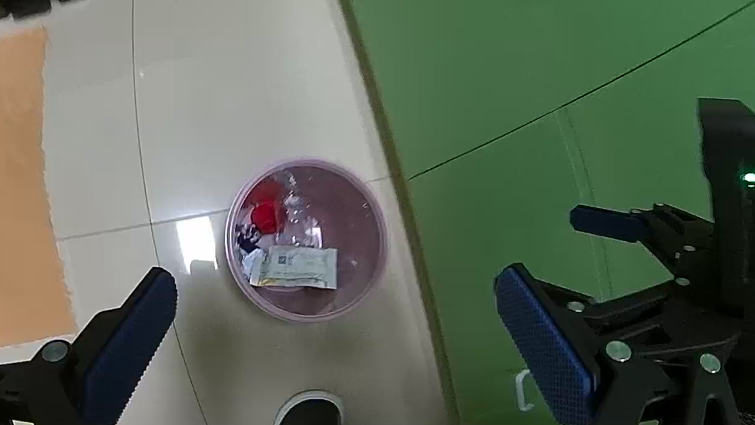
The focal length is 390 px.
Would the robot find the pale green snack wrapper at (298,268) narrow enough for its fingers, which open to 0.04 meters?
no
Using the wrist camera's axes, express the position of the pale green snack wrapper at (298,268) relative to the round pink bin at (375,222) as left/right, up/down and forward/back distances. Give it in metres.
left: 0.11 meters, down: 0.09 meters, forward: 0.09 meters
